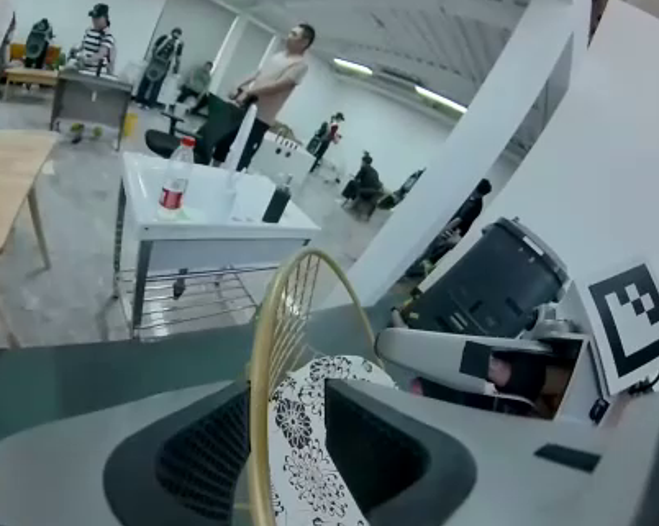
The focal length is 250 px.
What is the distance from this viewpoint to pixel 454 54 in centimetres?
249.9

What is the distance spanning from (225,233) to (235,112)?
1855mm

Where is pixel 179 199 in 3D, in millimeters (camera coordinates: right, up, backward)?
(-391, 169, -564)

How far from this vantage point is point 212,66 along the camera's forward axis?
406.0 centimetres

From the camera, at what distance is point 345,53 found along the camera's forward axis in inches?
159.71

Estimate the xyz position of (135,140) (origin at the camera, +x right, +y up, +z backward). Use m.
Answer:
(-2.438, 1.587, -2.361)

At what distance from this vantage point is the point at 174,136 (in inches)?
72.26

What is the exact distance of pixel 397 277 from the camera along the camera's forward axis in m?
1.693

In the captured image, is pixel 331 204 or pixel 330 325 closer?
pixel 330 325

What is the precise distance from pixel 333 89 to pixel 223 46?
103.89 inches

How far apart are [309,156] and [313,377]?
4026 millimetres

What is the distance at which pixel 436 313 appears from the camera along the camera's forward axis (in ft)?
4.998

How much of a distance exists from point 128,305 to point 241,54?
599.1 cm

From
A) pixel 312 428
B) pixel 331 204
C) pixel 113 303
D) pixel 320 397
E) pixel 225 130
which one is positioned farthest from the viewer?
pixel 331 204

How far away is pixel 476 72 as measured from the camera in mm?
2604

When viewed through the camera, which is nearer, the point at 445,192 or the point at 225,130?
the point at 445,192

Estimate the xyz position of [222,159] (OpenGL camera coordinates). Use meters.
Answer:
(-1.125, 1.111, -2.345)

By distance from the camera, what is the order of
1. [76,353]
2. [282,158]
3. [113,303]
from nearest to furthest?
[76,353] → [113,303] → [282,158]

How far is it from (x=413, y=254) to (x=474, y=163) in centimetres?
64.4

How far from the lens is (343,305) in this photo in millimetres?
1631

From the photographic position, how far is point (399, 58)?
3.420 meters

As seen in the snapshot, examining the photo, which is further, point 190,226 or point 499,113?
point 499,113

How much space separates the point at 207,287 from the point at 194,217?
921 millimetres
